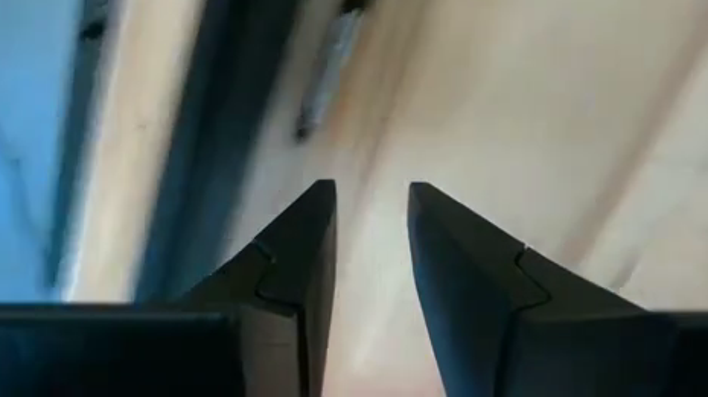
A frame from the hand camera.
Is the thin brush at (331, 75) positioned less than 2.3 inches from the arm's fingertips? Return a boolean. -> True
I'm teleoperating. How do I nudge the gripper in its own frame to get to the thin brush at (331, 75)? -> 0.4 inches to the left, 1.0 inches up, 0.8 inches forward
